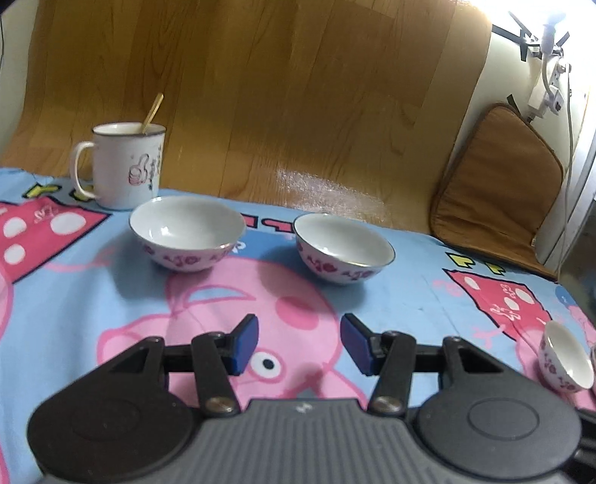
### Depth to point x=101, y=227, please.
0.223 m

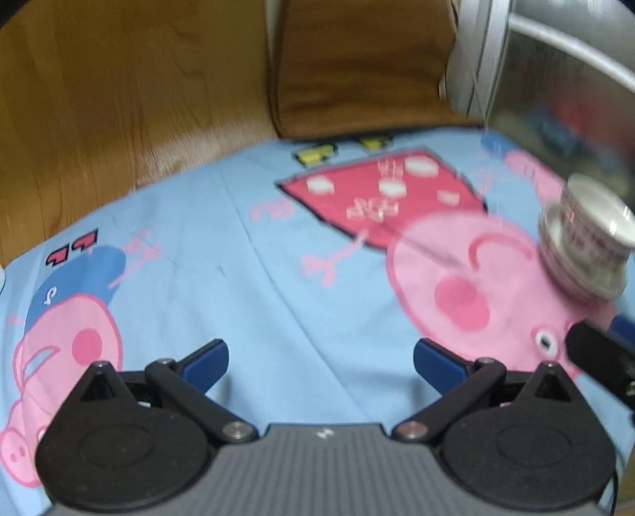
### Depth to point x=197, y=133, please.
0.341 m

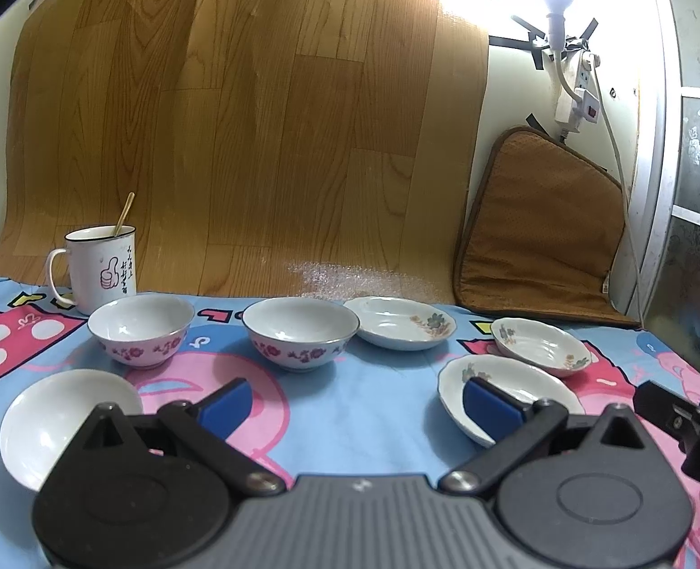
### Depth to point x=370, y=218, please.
0.456 m

